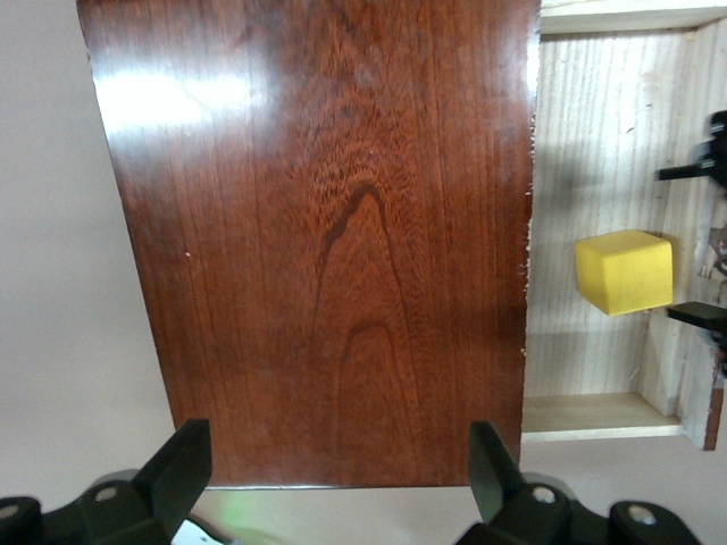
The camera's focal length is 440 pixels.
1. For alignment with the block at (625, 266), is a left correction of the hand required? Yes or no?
no
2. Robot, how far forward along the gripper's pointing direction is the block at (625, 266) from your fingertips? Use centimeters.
roughly 15.6 centimeters
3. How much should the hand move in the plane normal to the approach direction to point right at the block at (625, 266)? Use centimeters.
19.6 centimeters right / 5.7 centimeters up
